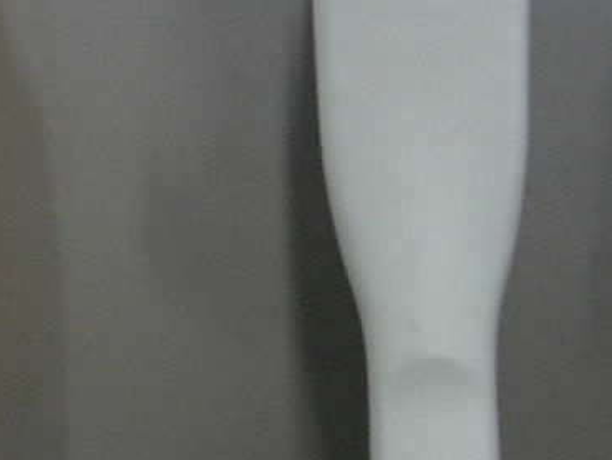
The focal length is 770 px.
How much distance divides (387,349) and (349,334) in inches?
4.18

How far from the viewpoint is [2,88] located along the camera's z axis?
27.2cm

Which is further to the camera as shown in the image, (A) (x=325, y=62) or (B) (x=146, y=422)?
(B) (x=146, y=422)

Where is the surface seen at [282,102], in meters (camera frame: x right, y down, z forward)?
(-0.008, -0.042, 0.250)

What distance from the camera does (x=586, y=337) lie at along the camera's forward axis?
0.232 m

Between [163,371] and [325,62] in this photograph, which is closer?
[325,62]

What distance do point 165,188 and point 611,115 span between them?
14.6cm

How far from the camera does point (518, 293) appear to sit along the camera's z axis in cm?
23.6

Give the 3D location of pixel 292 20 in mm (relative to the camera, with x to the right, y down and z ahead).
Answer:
(-4, -68, 248)

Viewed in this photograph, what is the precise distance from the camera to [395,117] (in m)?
0.141

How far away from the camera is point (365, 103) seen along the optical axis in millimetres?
142

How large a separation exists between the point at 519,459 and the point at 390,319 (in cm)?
12.1

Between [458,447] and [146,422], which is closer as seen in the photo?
[458,447]

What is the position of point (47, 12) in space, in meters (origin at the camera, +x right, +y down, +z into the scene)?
(-0.089, -0.075, 0.267)

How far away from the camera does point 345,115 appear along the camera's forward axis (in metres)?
0.144

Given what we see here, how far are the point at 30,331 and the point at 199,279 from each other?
6.3cm

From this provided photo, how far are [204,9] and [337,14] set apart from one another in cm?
12.4

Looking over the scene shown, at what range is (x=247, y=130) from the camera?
0.830 ft

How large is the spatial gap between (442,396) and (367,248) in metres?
0.030

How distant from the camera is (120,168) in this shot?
263 mm

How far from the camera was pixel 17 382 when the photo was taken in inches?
10.79
